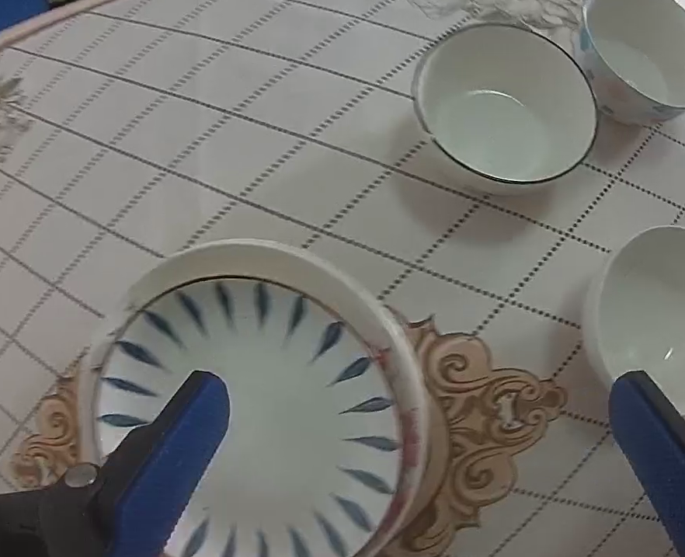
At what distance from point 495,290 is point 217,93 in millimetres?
250

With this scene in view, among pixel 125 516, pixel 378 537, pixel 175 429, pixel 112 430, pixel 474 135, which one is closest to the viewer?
pixel 125 516

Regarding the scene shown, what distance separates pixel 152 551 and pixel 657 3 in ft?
1.396

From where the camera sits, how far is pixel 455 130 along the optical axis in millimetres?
316

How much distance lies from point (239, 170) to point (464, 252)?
165 mm

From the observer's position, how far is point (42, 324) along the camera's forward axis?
31.8 centimetres

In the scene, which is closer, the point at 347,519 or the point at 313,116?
the point at 347,519

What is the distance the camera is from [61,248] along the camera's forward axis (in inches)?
12.92

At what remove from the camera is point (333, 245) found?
310 mm

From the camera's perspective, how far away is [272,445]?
269 mm

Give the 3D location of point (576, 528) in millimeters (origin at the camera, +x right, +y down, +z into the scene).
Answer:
(149, 174, 262)

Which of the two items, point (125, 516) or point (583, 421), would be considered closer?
point (125, 516)

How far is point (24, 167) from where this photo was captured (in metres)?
0.346

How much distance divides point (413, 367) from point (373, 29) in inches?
10.20

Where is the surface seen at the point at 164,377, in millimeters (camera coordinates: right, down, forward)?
(-112, 62, 278)

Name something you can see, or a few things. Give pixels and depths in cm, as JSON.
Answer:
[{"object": "taller bowl", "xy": [650, 55], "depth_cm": 30.4}, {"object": "table", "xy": [258, 110], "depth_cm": 33.4}, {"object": "plain white bowl", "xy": [669, 320], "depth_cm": 28.0}]

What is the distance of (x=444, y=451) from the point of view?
28.1 cm

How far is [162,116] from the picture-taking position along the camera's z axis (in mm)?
340
